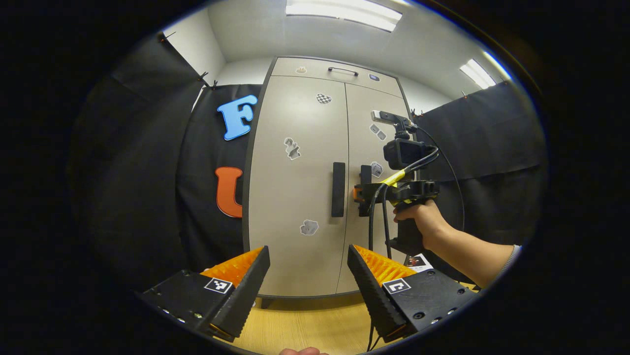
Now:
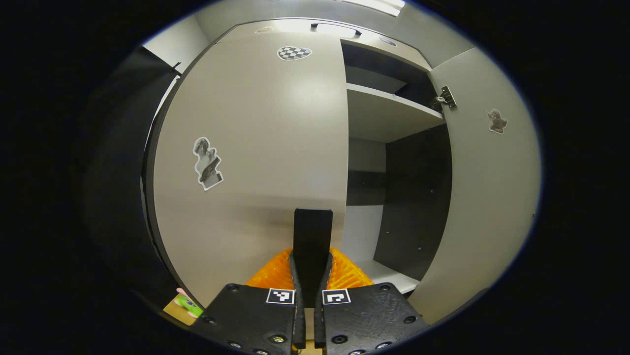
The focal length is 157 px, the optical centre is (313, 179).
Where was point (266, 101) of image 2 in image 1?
[316, 124]
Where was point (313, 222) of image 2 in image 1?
[340, 168]
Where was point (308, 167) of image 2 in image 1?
[335, 152]
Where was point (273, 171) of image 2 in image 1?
[322, 153]
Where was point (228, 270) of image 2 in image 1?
[295, 202]
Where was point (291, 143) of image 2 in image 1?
[328, 143]
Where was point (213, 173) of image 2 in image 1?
[296, 153]
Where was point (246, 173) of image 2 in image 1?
[311, 153]
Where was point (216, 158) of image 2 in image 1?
[297, 146]
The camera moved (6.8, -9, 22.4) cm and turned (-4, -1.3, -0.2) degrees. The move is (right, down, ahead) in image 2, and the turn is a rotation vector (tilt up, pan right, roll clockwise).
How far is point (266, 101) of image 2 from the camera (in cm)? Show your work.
In image 1: (316, 124)
Lens distortion: too large to triangulate
Depth ≈ 14.5 cm
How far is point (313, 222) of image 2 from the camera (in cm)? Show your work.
In image 1: (340, 168)
Lens distortion: too large to triangulate
Depth ≈ 12.1 cm
